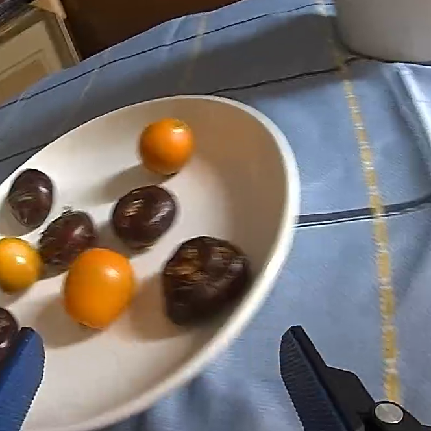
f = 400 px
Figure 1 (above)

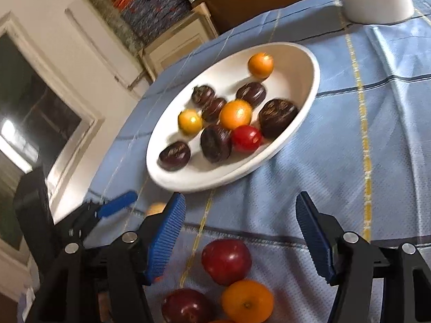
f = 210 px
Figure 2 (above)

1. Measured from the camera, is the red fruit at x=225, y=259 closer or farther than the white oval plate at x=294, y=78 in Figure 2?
closer
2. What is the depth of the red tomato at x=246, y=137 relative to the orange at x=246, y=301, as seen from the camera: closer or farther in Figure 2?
farther
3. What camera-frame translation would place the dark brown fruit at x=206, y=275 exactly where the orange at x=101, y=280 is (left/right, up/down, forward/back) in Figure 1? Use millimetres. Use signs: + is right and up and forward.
(-48, -5, 17)
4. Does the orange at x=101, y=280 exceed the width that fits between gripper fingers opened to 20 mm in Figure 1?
yes
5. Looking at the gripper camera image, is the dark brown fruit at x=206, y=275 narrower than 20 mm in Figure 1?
no
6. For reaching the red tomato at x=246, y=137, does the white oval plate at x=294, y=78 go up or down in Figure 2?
down
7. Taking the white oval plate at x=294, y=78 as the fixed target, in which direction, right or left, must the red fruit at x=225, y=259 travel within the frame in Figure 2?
right
